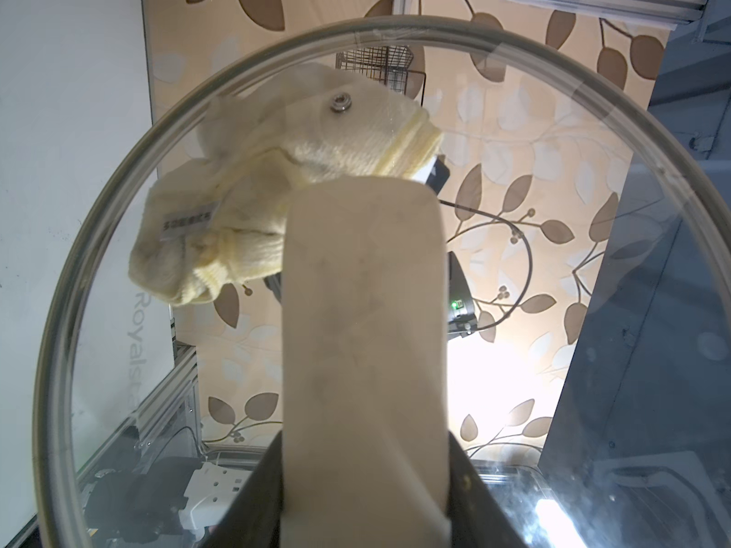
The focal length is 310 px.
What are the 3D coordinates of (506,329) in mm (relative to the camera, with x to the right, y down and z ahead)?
(340, 125, 735)

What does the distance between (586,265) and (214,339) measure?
881mm

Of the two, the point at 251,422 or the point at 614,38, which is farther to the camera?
the point at 251,422

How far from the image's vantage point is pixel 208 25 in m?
0.55

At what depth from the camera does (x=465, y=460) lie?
0.260ft

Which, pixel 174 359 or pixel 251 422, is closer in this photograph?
pixel 174 359

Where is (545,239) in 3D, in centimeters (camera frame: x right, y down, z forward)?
(40.1, -7.2, 67.9)

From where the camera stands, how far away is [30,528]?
14.03 inches

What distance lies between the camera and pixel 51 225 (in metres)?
0.35

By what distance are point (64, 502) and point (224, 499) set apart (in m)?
0.38

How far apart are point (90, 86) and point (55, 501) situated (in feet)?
1.53

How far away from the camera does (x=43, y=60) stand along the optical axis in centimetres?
32.8

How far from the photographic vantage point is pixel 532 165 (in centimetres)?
63.4

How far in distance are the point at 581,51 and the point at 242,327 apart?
0.89m

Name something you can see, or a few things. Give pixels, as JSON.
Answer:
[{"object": "glass", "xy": [594, 284]}, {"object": "cloth", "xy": [290, 156]}]

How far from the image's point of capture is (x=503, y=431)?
0.82m

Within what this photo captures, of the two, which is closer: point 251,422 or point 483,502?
point 483,502

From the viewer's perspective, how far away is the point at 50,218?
1.151ft
